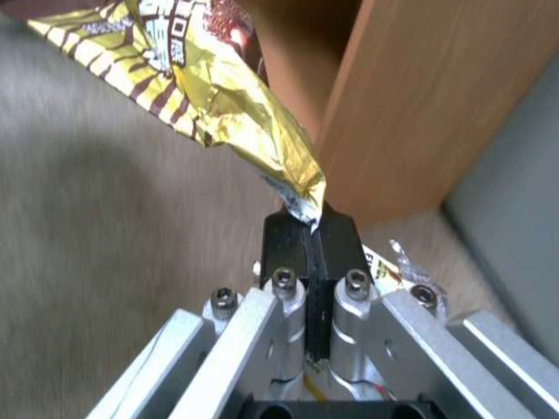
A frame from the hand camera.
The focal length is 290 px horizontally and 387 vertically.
> Camera-to-surface at <200, 282> range in mm? Return JSON.
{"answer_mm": 344}
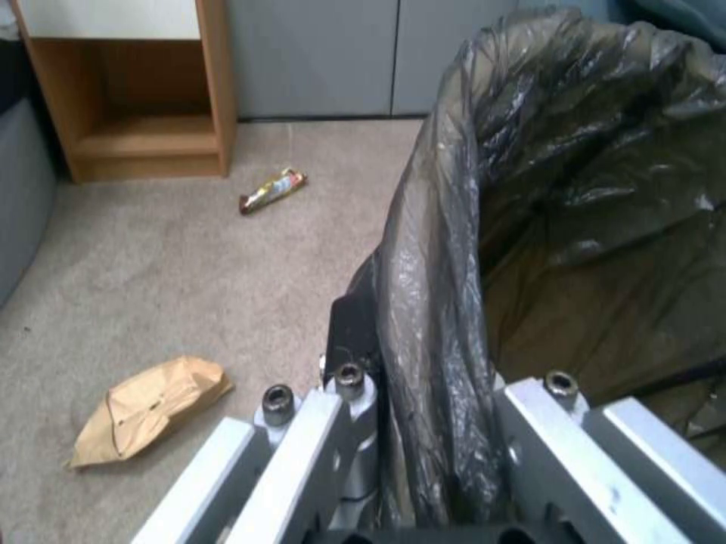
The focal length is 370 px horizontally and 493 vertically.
> Camera-to-crumpled brown paper bag at <147, 403> range in mm? Return JSON.
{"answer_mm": 533}
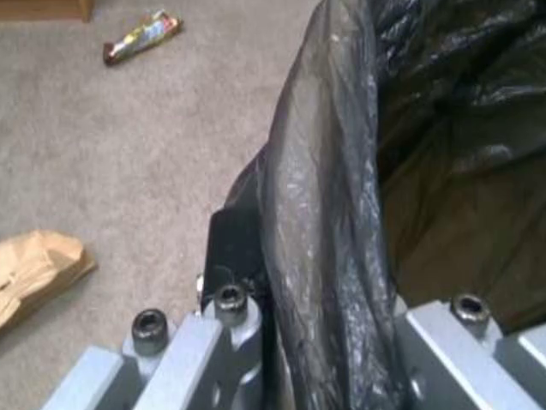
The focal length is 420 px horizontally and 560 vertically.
> Camera-to-surface at <75, 244> range in mm? Return JSON.
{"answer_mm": 573}
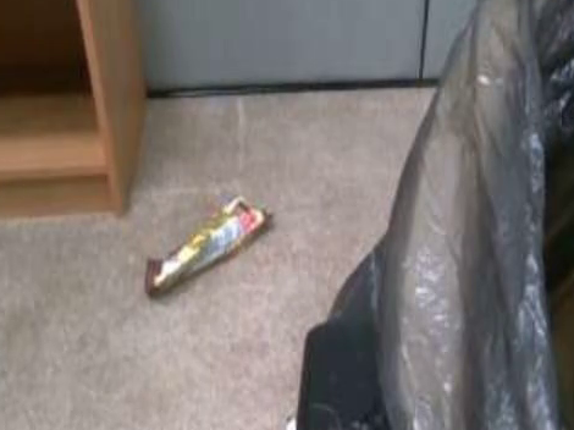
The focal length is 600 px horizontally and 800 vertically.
> Camera-to-dark candy wrapper at <208, 244> range in mm? Return JSON.
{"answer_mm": 874}
